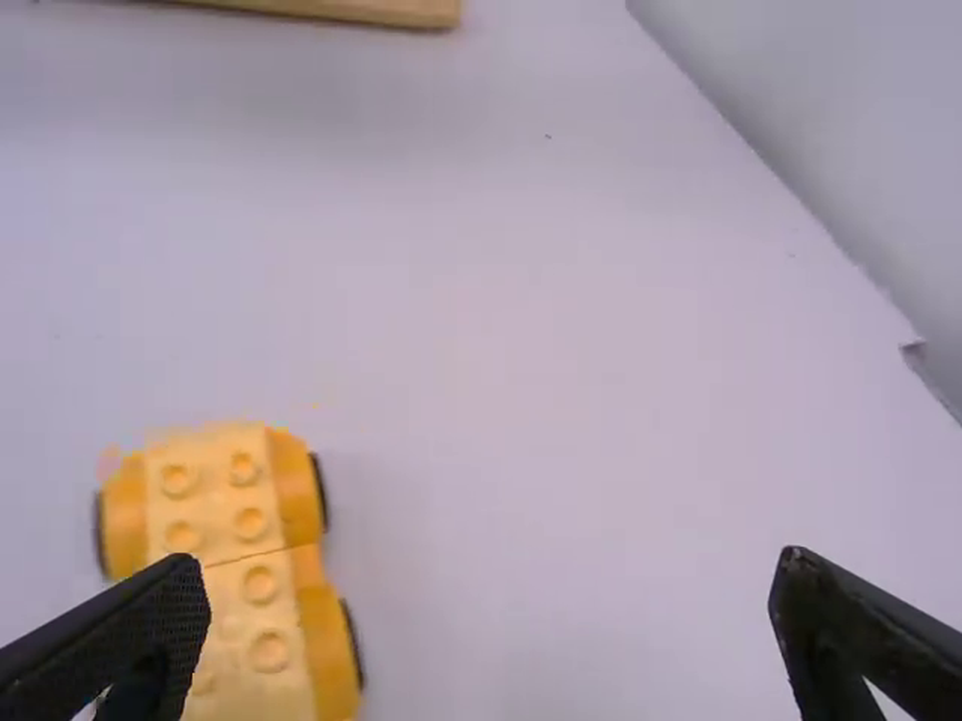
Query: how far sideways is the car at pixel x=230, y=518 from the tool tip
Result: 6.6cm to the left
Query: By how much should the gripper move forward to bring its tips level with the car at pixel x=230, y=518?
Result: about 4.9cm
